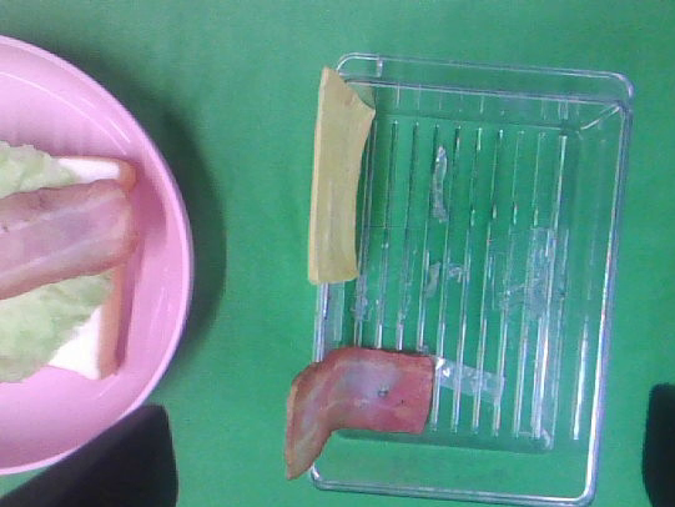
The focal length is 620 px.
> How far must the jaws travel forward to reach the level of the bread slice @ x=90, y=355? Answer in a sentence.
The remaining forward travel before the fingers are even with the bread slice @ x=90, y=355 is 18 cm.
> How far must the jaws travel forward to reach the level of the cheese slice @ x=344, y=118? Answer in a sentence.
The remaining forward travel before the fingers are even with the cheese slice @ x=344, y=118 is 18 cm.
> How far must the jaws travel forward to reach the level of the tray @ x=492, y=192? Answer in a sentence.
The remaining forward travel before the fingers are even with the tray @ x=492, y=192 is 22 cm.
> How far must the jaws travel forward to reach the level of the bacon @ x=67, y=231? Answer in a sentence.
The remaining forward travel before the fingers are even with the bacon @ x=67, y=231 is 19 cm.
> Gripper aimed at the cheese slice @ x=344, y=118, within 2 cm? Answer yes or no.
No
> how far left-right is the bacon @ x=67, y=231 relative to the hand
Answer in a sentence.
The lateral move that lines the hand up with the bacon @ x=67, y=231 is 15 cm to the left.
